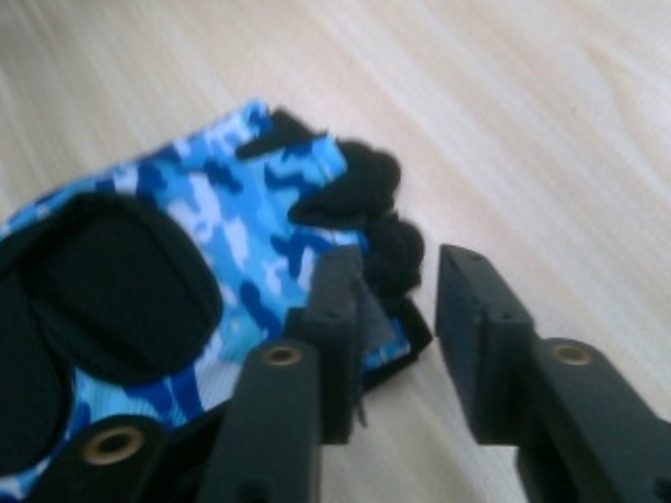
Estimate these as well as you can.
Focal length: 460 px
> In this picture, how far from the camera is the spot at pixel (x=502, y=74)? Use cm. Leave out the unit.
15.8
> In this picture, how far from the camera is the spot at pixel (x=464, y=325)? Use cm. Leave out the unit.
8.0
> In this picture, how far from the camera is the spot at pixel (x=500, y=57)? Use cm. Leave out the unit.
16.1
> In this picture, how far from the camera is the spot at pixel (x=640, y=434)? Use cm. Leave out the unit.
5.1
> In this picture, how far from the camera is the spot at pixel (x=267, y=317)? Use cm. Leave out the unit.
9.8
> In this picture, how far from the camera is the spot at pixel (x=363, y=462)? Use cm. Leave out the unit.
11.8
